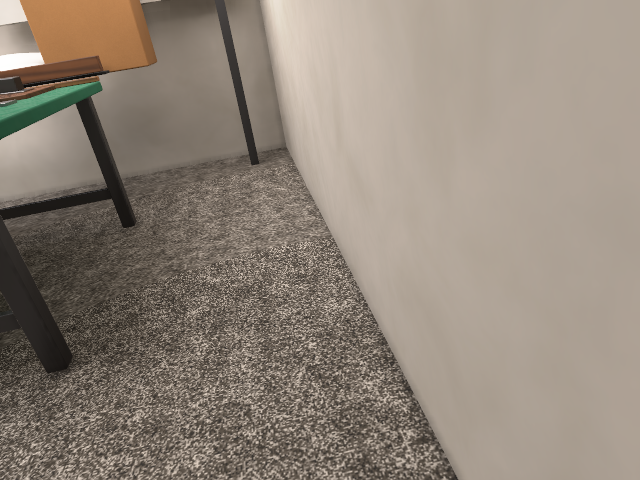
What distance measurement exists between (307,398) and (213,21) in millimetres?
2896

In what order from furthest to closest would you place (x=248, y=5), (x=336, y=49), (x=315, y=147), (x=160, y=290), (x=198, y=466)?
(x=248, y=5) → (x=315, y=147) → (x=160, y=290) → (x=336, y=49) → (x=198, y=466)

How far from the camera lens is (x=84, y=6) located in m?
2.388

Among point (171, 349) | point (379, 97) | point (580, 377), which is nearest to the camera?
point (580, 377)

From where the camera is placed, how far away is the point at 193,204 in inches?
107.30

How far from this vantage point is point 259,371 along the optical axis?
1325 millimetres

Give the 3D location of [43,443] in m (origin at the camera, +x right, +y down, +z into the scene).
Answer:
(-0.750, 0.552, 1.198)

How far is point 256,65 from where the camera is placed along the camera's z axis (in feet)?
10.971

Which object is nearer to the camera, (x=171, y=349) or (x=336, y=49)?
(x=336, y=49)

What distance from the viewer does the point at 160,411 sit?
123.9 centimetres

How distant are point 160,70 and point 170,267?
1.896m

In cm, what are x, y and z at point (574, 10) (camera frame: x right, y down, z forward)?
(20.6, -18.6, 35.8)

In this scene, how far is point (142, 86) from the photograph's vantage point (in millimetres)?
3258

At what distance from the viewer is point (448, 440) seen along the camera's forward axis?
951 mm

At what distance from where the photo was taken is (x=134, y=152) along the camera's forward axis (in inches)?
135.53

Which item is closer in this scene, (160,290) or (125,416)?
(125,416)

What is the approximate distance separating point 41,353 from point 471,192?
1437 millimetres

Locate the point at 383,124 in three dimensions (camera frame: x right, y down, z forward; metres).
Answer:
(0.133, -0.241, 0.923)

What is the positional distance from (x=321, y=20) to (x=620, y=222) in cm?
115.6

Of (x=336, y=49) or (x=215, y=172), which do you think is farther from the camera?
(x=215, y=172)

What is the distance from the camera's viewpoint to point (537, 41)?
40.8cm

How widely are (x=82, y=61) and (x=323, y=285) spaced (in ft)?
5.973

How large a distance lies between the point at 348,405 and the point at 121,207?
1.877 metres
